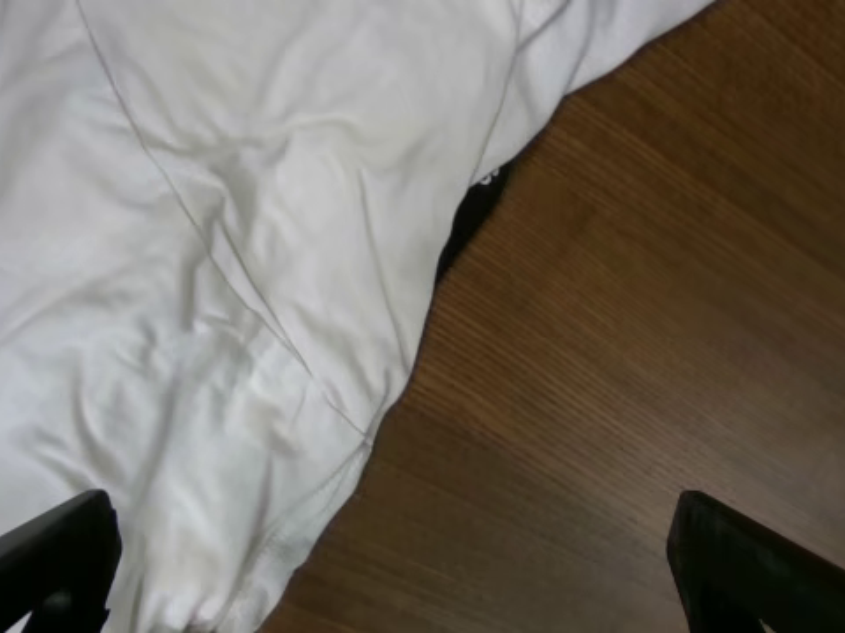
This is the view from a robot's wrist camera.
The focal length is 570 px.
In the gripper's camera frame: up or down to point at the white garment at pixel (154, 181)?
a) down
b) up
b)

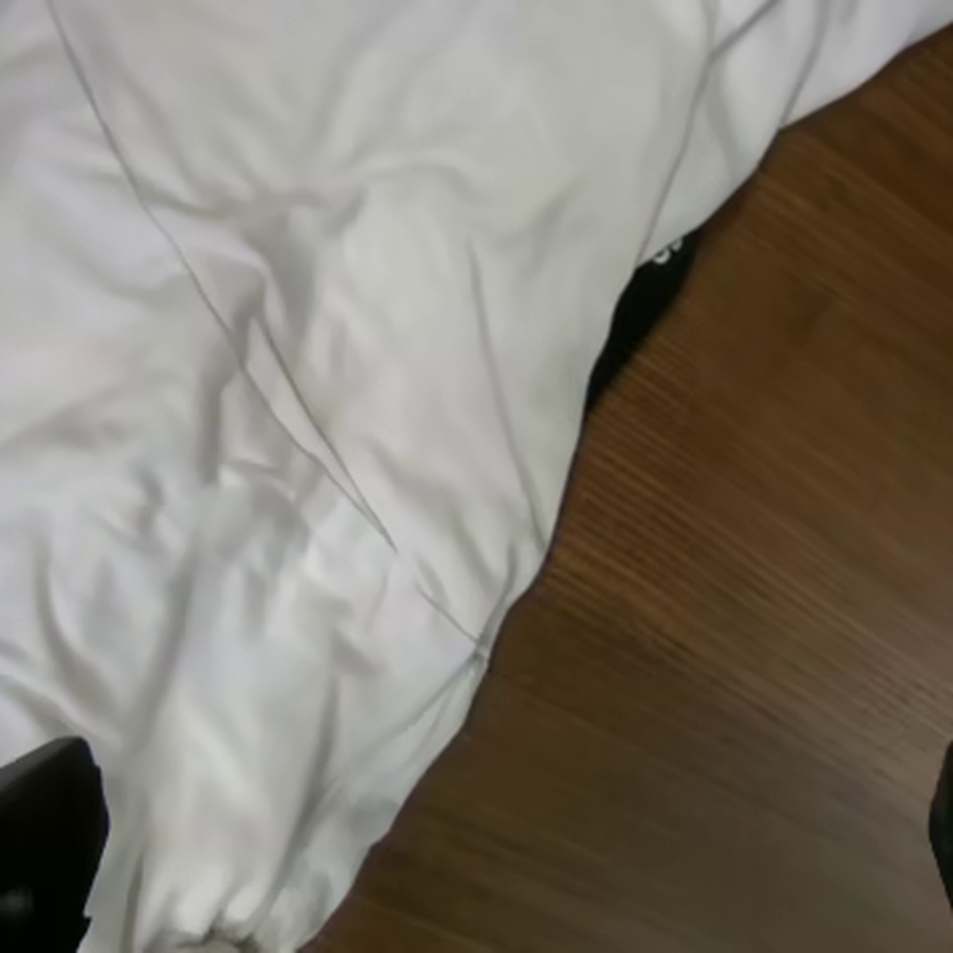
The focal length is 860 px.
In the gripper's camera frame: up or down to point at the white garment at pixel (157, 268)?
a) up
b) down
a)

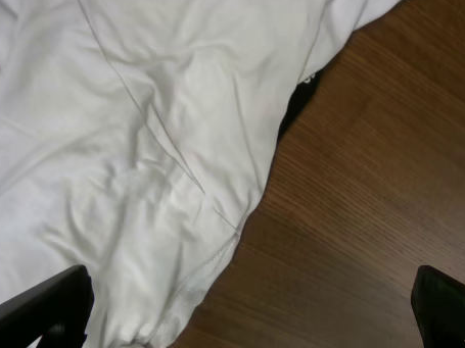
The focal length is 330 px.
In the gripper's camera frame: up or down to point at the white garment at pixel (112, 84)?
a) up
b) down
a)

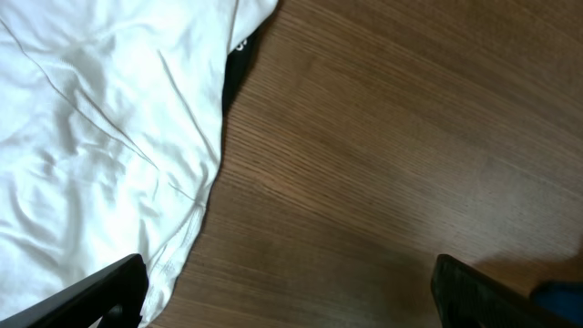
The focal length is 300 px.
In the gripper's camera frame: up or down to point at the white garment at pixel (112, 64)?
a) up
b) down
a)

